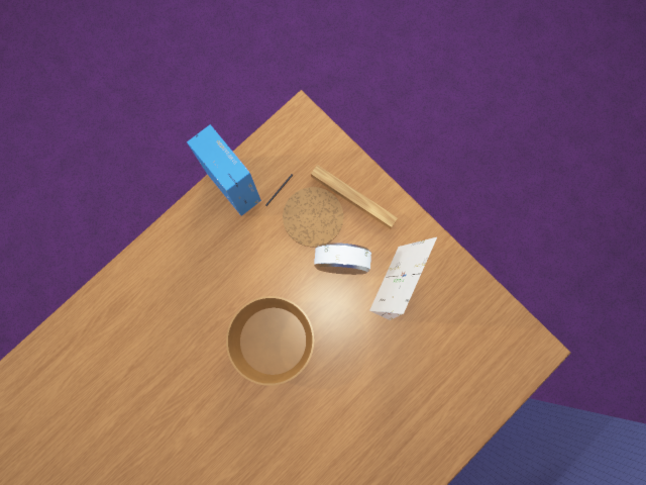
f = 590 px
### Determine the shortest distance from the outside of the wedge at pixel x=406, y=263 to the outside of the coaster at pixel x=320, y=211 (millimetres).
95 mm.

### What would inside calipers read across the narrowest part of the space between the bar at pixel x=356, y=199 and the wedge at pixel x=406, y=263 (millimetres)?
31 mm.

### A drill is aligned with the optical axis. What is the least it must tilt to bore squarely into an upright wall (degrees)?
79 deg.

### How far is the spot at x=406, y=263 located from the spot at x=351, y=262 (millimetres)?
81 mm.

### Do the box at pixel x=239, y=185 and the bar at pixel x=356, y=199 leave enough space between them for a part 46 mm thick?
Yep.

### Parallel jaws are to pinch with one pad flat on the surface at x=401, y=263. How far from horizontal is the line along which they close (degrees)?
13 deg.

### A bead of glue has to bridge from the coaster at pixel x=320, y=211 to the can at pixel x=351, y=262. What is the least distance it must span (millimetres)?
15 mm.

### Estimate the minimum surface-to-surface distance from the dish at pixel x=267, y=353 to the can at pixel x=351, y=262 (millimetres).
63 mm.

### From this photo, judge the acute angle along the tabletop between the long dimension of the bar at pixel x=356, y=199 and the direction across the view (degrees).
34 deg.

